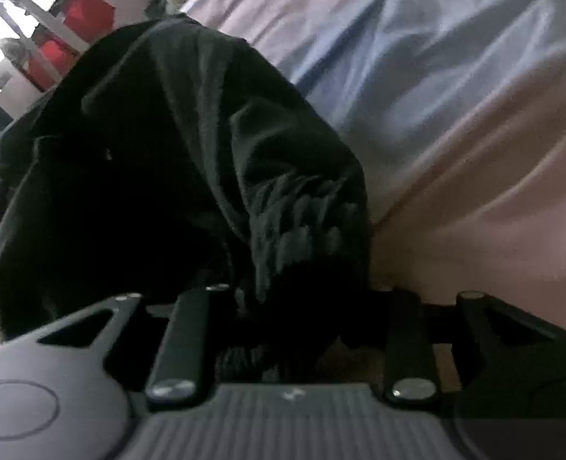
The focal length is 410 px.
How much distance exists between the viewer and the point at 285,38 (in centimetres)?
36.0

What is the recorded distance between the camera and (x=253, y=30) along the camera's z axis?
1.358 feet

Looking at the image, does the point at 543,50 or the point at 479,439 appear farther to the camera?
the point at 543,50

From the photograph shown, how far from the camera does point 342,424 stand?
55 millimetres

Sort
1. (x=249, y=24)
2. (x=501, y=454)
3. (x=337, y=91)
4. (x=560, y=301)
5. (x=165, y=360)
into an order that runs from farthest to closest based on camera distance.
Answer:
(x=249, y=24) > (x=337, y=91) > (x=560, y=301) > (x=165, y=360) > (x=501, y=454)

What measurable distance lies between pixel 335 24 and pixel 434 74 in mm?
139

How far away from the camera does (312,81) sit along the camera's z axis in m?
0.29

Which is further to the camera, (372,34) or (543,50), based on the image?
(372,34)

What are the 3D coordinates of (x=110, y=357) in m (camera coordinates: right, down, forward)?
(-0.032, 0.025, 0.070)

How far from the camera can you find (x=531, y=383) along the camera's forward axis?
0.06m

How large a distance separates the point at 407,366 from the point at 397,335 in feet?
0.04

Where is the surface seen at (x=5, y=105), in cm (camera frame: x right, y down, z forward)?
(-80.2, -32.6, 94.5)

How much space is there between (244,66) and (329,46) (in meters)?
0.16

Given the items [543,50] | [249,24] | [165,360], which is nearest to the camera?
[165,360]

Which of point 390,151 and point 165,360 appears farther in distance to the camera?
point 390,151

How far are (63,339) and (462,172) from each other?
169 millimetres

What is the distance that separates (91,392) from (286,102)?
13.0 centimetres

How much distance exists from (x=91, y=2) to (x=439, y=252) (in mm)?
1495

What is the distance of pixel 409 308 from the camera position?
87mm

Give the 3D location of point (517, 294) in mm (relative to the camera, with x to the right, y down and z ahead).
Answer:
(90, 27, 140)

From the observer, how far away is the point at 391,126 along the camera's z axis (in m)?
0.22

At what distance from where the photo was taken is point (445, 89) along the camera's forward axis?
20.3 cm

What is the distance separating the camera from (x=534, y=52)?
0.17 metres
